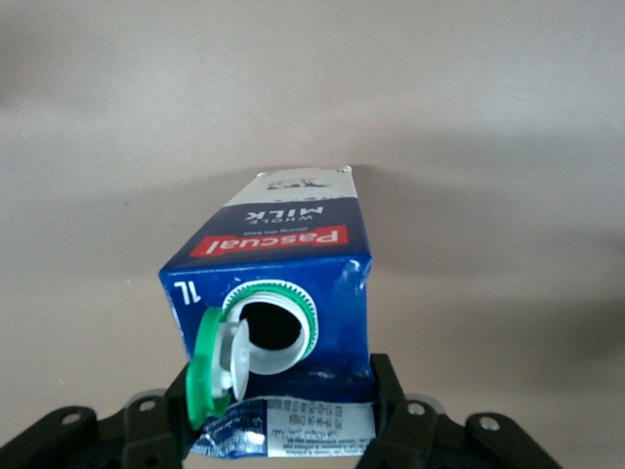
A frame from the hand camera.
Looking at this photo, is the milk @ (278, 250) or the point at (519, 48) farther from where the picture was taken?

The point at (519, 48).

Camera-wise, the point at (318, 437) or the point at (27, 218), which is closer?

The point at (318, 437).

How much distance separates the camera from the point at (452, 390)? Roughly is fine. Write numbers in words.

Sixteen inches.

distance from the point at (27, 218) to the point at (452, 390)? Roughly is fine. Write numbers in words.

Nineteen inches.

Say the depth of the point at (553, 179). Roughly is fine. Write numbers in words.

Fourteen inches.

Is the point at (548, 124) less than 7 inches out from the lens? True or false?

False.

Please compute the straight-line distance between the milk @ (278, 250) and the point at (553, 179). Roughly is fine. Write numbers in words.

Thirteen inches.

